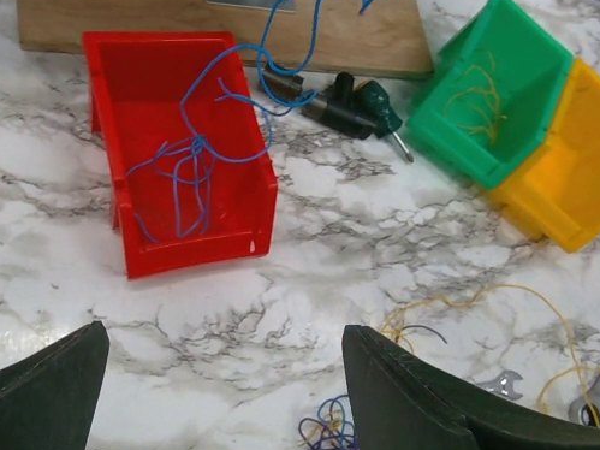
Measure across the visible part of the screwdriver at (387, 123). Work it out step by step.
True size ≈ 9.7 cm
Edge pixels: (360, 86), (414, 160)
Apparent size = √((414 − 360)² + (160 − 86)²) = 92 px
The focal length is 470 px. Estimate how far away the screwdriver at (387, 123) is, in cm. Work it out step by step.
Distance = focal length × true size ÷ apparent size = 470 × 9.7 ÷ 92 = 49.6 cm
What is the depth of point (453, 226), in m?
0.510
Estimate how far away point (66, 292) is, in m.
0.370
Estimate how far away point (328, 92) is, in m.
0.497
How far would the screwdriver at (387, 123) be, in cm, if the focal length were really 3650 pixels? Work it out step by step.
Distance = focal length × true size ÷ apparent size = 3650 × 9.7 ÷ 92 = 384.8 cm
